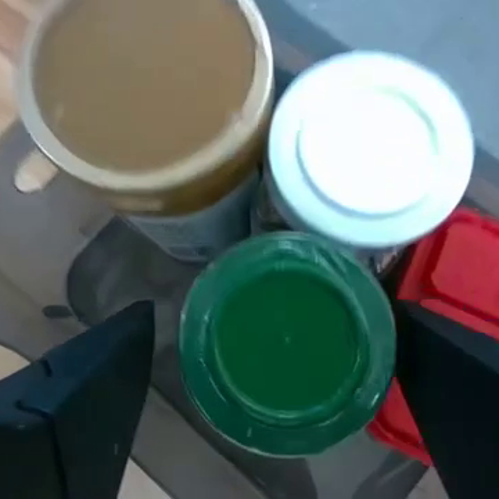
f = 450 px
In order to be centred horizontally, the white-capped jar near x=369, y=137 would have to be shifted to the left.
With respect to the red-lidded box near x=491, y=283, the tan-topped can near x=146, y=103 is positioned to the left in the frame.
the on-screen vertical direction for getting the tan-topped can near x=146, y=103 to the red-lidded box near x=491, y=283 is down
Looking at the image, the red-lidded box near x=491, y=283 is positioned relative to the white-capped jar near x=369, y=137 in this vertical direction: down.
